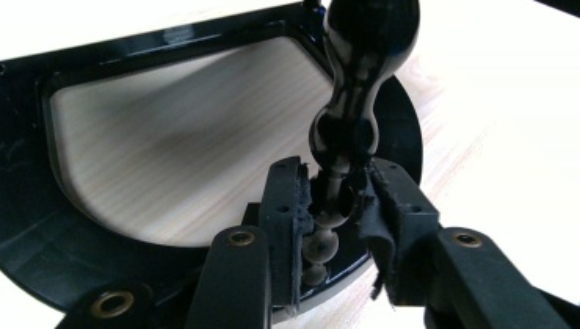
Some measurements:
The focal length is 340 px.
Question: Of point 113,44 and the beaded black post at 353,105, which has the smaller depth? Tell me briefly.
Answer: The beaded black post at 353,105, I think.

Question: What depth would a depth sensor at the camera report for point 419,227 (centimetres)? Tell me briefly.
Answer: That's 7.3 cm.

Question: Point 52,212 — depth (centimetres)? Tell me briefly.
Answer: Estimated at 17.1 cm.

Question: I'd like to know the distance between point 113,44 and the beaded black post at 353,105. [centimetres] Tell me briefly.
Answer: Roughly 24.1 cm in a straight line.

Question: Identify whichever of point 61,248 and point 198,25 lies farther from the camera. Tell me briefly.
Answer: I'd go with point 198,25.

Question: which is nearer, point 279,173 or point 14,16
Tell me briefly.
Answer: Should be point 279,173.

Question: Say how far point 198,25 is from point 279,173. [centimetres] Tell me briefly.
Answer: Around 23.1 cm, point to point.

